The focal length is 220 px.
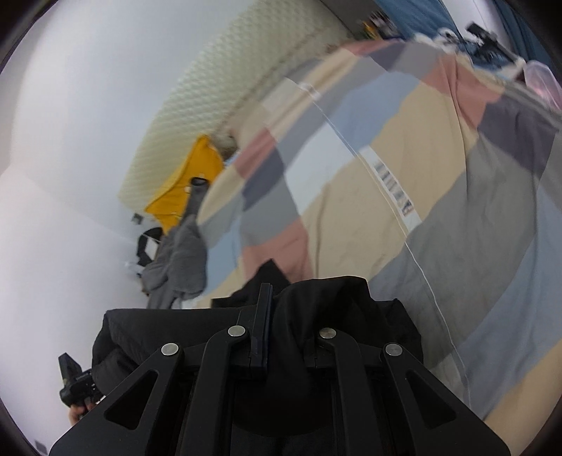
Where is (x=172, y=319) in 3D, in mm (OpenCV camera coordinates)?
(-75, 60, 131)

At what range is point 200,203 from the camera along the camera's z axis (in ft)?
3.129

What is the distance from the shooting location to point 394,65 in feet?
1.288

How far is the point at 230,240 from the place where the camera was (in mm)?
637

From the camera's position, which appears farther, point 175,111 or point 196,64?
point 175,111

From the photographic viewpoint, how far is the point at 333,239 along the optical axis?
14.60 inches

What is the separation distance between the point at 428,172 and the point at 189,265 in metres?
0.709

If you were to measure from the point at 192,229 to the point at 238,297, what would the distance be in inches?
20.89

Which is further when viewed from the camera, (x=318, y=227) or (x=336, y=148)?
(x=336, y=148)

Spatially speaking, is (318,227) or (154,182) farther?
(154,182)

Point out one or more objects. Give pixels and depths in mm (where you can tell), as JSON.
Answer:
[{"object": "grey fleece", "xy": [178, 263], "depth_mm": 698}, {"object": "black garment", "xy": [334, 302]}, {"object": "bed cover", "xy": [439, 218], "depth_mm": 216}]

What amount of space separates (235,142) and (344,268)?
0.994 m

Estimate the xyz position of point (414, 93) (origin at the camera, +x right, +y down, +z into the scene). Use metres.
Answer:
(0.291, -0.300, 0.321)

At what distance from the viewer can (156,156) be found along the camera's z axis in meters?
1.069

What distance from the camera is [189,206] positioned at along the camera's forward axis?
1.010 m

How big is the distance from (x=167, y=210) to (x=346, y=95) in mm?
1121

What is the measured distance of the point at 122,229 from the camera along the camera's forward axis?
4.961 ft

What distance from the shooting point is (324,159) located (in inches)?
18.26
